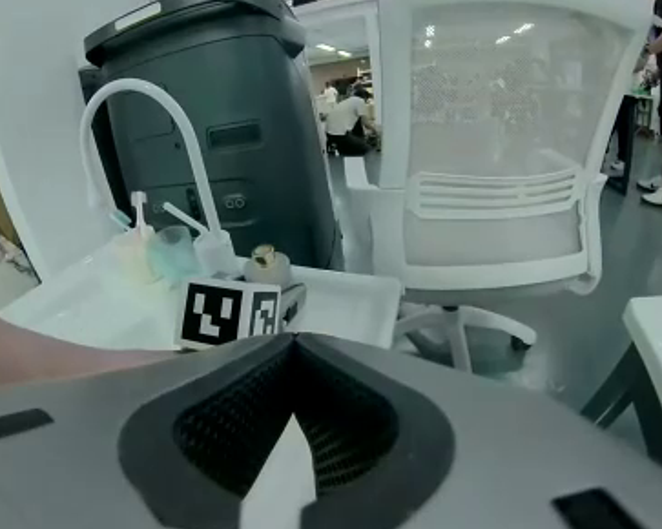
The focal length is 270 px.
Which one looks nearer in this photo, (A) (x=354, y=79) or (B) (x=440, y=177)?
(B) (x=440, y=177)

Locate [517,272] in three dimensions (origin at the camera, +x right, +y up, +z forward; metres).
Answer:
(0.332, -0.026, 0.458)

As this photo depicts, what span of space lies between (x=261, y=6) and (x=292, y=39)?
116 mm

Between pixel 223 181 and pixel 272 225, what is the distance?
0.529 feet

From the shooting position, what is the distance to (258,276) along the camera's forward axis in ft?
1.21

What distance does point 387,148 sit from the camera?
0.42m

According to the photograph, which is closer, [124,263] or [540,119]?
[540,119]

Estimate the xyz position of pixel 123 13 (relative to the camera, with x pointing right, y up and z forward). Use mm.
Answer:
(-1289, 1497, 960)

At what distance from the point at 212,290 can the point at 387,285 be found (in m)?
0.26

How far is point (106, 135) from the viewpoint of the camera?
55.9cm

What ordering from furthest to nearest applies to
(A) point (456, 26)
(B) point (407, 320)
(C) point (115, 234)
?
(B) point (407, 320)
(C) point (115, 234)
(A) point (456, 26)

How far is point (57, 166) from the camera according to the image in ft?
1.41

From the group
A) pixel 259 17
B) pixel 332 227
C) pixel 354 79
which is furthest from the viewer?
pixel 354 79

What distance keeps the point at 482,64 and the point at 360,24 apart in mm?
5466

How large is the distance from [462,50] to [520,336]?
0.82 meters

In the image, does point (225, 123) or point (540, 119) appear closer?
point (540, 119)

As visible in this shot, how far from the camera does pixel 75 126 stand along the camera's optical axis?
44.2 cm

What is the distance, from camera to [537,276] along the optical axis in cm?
45.4

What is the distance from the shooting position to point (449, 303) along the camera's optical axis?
51.5cm

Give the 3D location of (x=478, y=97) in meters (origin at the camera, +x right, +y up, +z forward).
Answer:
(0.223, 0.231, 0.331)

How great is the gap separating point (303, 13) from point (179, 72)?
17.948ft

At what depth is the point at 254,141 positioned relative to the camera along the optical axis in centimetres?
54.7

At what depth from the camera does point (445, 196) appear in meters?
0.46
